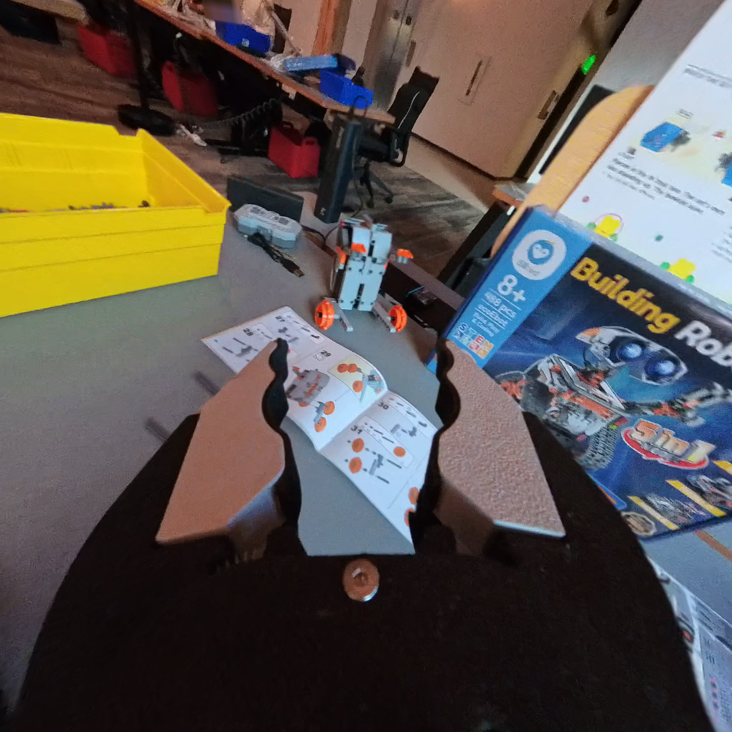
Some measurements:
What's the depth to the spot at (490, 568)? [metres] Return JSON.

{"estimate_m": 0.052}

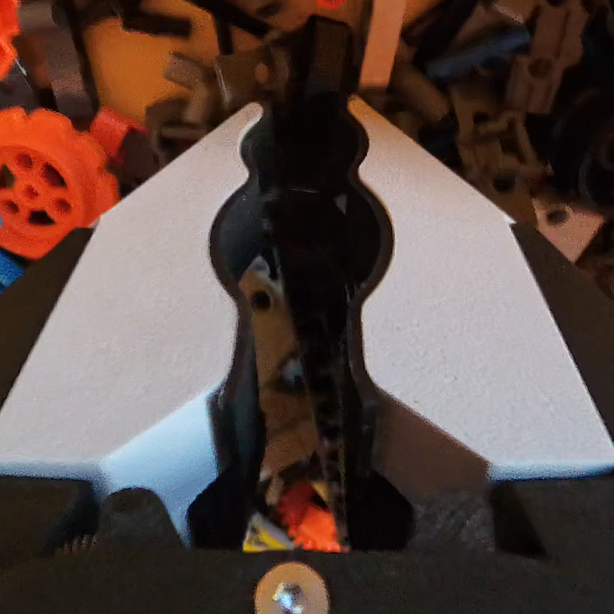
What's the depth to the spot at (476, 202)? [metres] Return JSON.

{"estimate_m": 0.098}

